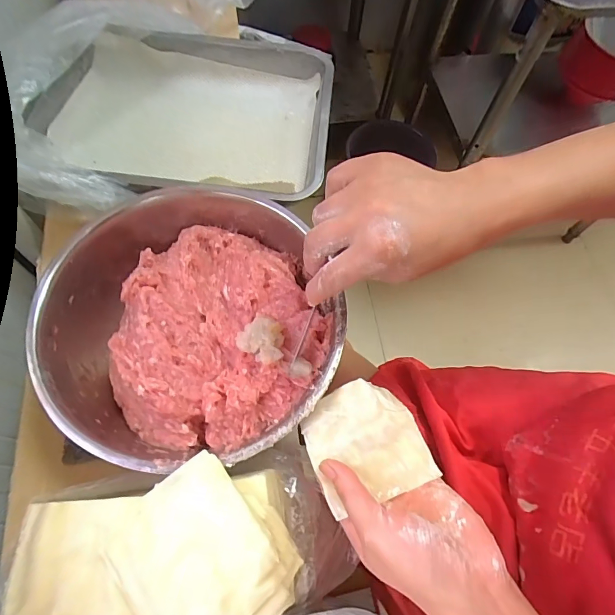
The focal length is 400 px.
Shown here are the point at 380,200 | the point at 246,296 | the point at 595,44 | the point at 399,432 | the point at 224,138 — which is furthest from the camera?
the point at 595,44

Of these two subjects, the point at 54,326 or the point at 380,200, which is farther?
the point at 54,326

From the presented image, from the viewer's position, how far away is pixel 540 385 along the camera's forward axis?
17.89 inches

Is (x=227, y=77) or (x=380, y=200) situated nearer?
(x=380, y=200)

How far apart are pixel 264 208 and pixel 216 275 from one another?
0.077m

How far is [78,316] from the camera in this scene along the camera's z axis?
350 mm

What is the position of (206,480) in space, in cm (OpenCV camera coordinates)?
(-6.8, 11.6, 27.0)

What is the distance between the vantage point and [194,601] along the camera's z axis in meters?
0.240

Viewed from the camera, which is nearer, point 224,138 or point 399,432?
point 399,432

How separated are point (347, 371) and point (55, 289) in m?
0.305

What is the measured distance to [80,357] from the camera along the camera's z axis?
34.3cm

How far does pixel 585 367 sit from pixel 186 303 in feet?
4.796

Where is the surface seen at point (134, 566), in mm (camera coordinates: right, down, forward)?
(-109, 163, 252)

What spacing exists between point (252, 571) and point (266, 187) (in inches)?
13.39

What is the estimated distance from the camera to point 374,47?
1577 millimetres

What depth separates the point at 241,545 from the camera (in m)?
0.250

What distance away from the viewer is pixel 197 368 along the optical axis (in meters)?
0.326

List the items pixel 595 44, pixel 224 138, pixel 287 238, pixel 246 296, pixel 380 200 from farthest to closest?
pixel 595 44, pixel 224 138, pixel 287 238, pixel 246 296, pixel 380 200

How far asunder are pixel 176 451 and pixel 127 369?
76 mm

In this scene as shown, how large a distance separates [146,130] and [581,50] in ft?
3.542

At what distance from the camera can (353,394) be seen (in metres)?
0.312

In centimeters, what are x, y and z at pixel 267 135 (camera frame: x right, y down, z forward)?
(-5.2, -22.2, 51.5)

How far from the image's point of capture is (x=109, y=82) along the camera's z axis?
0.518 meters
